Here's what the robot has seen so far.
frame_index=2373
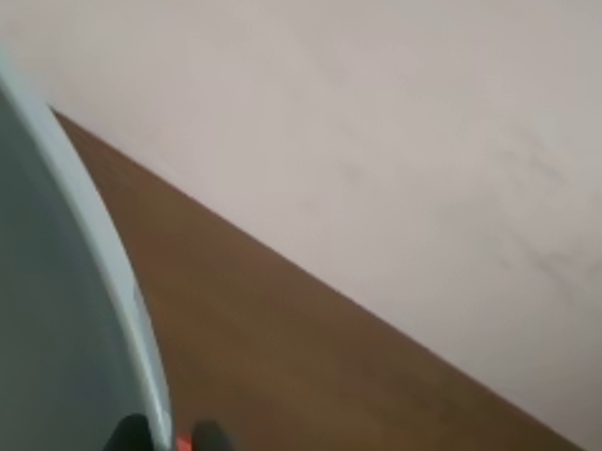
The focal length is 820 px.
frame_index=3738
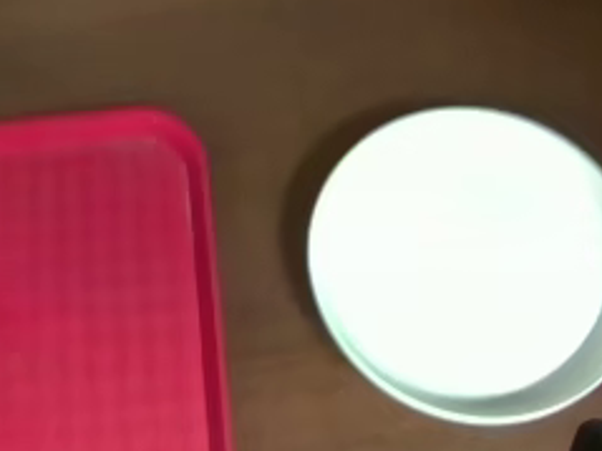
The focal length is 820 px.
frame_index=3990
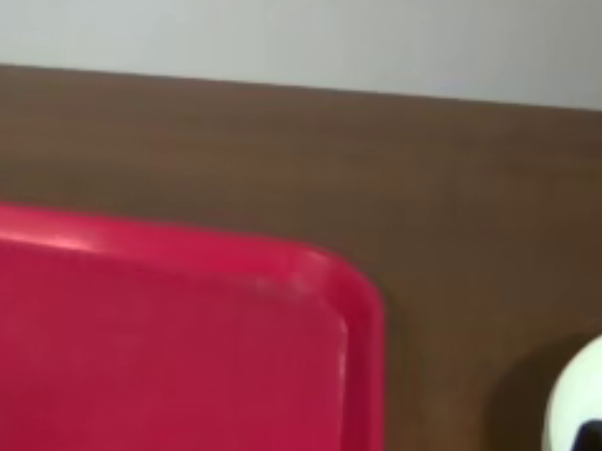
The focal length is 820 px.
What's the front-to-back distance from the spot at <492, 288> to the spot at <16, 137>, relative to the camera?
About 8.9 cm.

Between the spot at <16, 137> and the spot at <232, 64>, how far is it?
About 18.0 cm, straight-line.

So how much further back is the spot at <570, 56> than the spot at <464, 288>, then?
17.9 cm farther.

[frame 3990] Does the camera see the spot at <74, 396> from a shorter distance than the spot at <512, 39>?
yes

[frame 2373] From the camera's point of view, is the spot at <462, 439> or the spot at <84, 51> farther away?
It would be the spot at <462, 439>.

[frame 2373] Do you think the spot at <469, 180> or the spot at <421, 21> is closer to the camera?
The spot at <421, 21> is closest.

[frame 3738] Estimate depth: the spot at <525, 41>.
Somewhere near 58.6 cm.

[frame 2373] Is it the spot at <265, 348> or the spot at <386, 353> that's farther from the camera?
My answer is the spot at <386, 353>.

